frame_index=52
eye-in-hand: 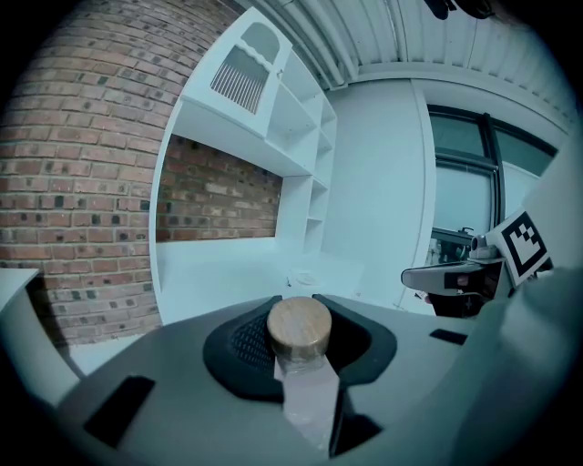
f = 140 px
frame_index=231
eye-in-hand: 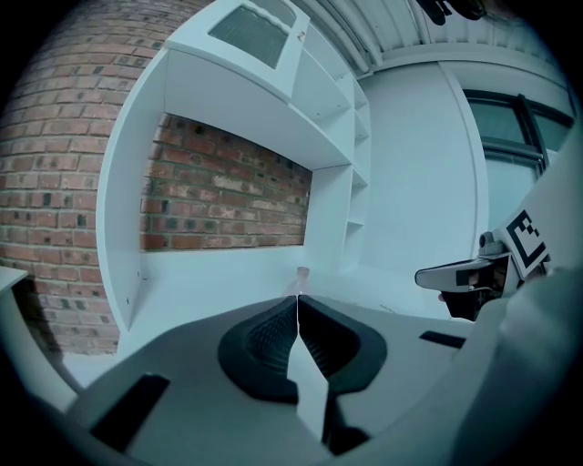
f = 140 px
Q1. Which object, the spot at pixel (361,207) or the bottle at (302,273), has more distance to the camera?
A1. The spot at pixel (361,207).

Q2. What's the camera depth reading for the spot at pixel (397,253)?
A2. 25.3 inches.

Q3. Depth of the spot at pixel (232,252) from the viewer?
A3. 18.7 inches.

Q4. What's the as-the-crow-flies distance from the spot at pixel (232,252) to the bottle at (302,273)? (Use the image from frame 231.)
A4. 11.2 inches.

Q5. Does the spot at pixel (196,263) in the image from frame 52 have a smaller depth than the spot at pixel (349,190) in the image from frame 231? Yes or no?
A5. Yes.

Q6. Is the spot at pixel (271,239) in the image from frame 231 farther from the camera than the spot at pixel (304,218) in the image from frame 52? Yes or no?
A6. No.

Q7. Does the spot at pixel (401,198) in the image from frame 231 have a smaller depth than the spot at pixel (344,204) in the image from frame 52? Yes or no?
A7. Yes.

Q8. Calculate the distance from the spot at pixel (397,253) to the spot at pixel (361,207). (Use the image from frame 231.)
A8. 13.2 inches.

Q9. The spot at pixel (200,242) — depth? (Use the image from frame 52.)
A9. 21.4 inches.

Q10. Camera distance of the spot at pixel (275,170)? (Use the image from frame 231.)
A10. 24.8 inches.

